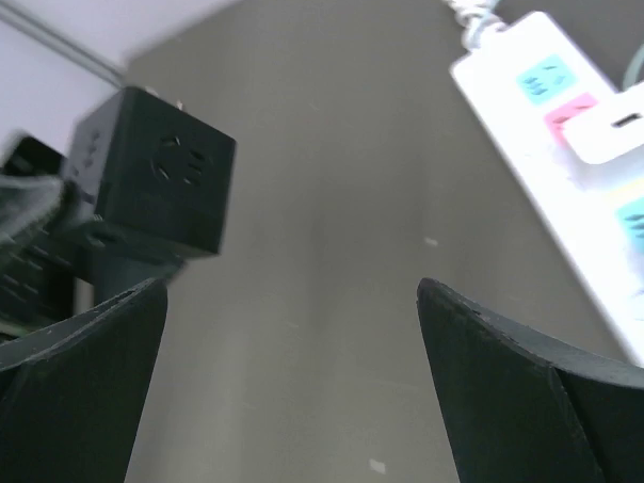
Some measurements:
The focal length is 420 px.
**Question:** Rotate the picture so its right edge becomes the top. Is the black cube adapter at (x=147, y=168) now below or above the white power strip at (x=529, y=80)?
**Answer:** Below.

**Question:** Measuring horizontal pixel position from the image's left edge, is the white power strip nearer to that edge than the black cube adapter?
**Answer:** No.

